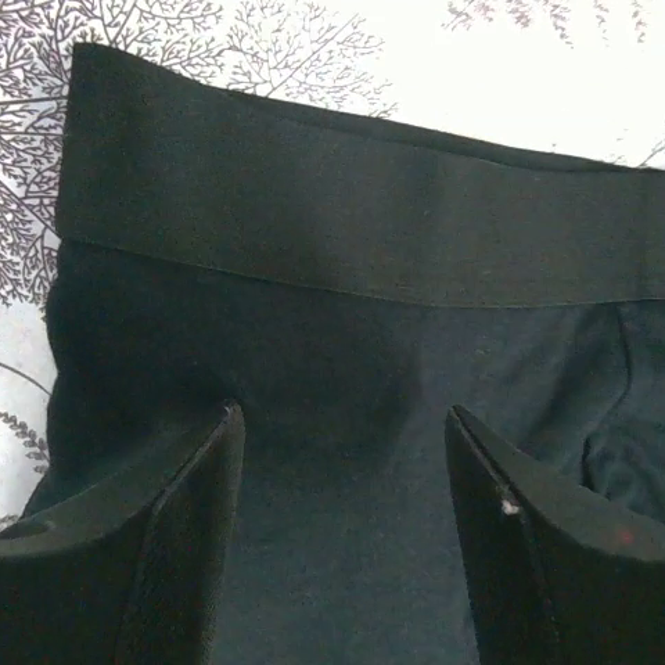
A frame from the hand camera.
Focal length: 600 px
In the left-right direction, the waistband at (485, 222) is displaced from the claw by 1.5 in right.
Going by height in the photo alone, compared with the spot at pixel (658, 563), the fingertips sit higher.
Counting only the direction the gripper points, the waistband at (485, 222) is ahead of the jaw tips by 1.9 in.
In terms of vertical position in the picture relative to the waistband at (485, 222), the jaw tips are further down.
